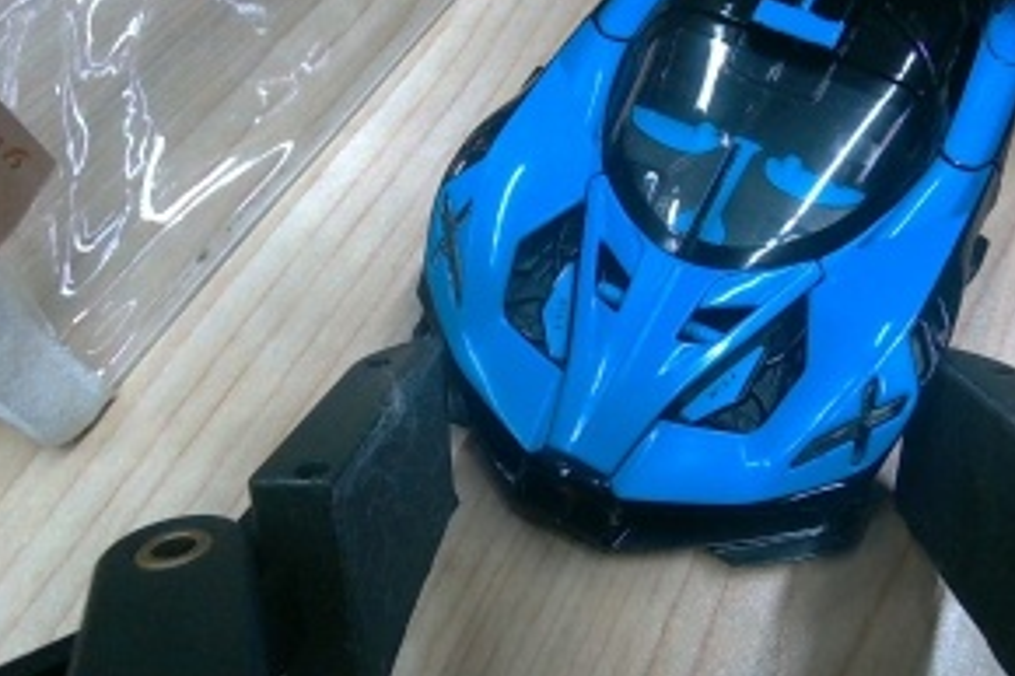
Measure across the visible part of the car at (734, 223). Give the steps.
Actual size ≈ 6.2 cm
Edges: (468, 143), (960, 292)
Size in pixels = √((960 − 468)² + (292 − 143)²) = 514 px
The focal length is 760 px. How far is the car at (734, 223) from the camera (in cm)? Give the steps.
Depth = focal length × actual size / size in pixels = 760 × 6.2 / 514 = 9.2 cm
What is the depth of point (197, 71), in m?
0.140
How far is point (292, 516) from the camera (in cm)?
6.2
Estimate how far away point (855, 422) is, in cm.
8.2
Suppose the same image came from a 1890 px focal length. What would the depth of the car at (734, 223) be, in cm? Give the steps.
Depth = focal length × actual size / size in pixels = 1890 × 6.2 / 514 = 22.8 cm
